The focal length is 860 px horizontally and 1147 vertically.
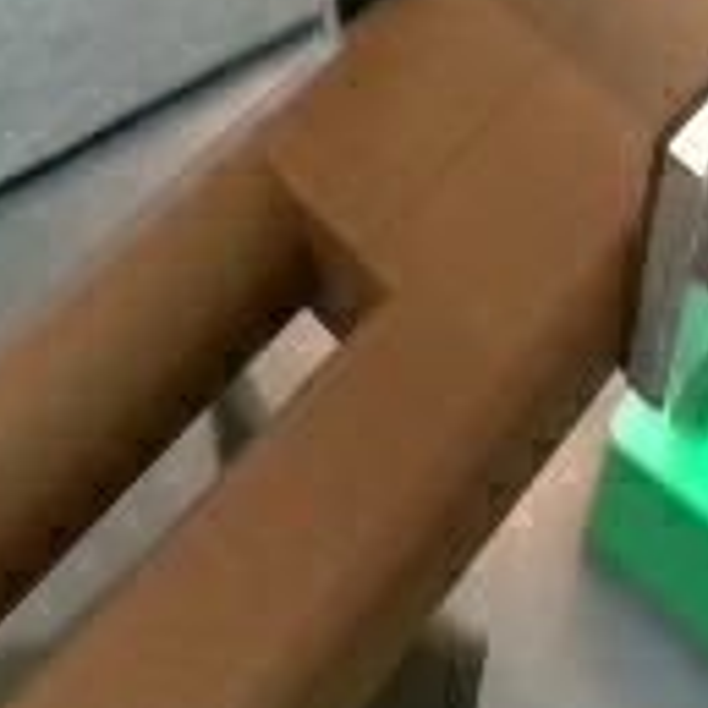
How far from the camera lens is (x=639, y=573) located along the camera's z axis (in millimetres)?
304

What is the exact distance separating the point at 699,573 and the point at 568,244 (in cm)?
19.6

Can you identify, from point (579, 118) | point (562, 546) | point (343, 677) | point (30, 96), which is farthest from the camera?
point (30, 96)

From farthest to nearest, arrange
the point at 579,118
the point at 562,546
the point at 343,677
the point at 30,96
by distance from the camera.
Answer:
the point at 30,96
the point at 562,546
the point at 579,118
the point at 343,677

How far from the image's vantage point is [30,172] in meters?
0.419

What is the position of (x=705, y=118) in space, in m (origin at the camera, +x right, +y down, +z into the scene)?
(0.043, -0.022, 0.101)

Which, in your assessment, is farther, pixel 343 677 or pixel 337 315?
pixel 337 315

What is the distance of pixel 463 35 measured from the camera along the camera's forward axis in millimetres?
138

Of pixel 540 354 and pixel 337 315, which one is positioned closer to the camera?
pixel 540 354

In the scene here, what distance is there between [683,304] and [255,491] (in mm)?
61

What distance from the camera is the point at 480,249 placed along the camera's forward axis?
0.120 metres

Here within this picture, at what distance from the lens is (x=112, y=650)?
0.104m

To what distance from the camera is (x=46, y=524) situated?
12.5cm

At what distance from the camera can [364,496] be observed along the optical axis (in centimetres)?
10.7

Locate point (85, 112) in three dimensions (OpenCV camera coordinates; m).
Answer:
(-0.126, -0.086, 0.427)

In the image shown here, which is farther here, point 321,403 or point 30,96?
point 30,96

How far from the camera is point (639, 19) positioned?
0.444ft

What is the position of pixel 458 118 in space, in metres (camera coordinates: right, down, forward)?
(0.016, -0.027, 0.131)

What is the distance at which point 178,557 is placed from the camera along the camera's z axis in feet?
0.354

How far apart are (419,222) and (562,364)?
2.6 cm

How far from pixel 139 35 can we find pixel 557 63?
34.6cm

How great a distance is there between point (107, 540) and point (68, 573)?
0.015 meters

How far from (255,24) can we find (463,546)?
15.23 inches
